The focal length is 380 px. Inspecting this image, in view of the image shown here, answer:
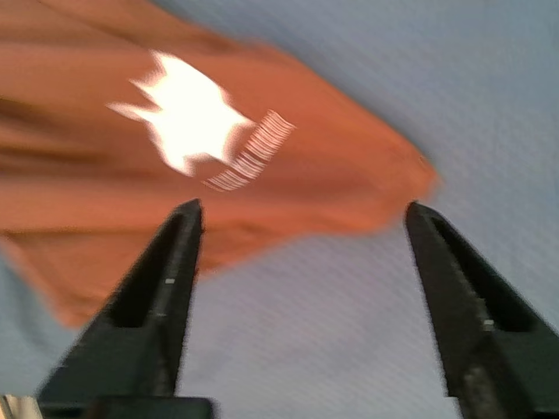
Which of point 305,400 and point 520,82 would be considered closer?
point 520,82

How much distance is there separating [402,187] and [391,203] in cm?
1.0

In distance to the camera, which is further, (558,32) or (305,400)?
(305,400)

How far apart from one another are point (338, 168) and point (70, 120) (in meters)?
0.153

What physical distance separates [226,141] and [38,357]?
0.702 ft

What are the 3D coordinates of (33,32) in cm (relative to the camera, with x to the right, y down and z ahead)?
(-13.1, -9.4, 19.7)

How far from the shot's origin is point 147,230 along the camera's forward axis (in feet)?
0.747

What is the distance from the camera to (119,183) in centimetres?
21.8

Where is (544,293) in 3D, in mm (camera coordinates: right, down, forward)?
(141, 45, 199)

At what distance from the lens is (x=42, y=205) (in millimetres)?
221

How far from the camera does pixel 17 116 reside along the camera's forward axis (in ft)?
0.699

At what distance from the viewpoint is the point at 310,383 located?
24.7 centimetres

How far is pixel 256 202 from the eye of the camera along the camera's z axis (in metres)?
0.206

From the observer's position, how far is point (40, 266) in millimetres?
243

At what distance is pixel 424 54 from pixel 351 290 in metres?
0.130

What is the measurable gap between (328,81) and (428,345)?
0.531 feet

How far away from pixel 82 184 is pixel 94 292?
0.076 m

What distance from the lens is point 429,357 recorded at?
22.5 centimetres

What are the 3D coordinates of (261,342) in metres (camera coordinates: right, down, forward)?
(-0.012, 0.086, 0.243)

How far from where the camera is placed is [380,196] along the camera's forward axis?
0.643ft
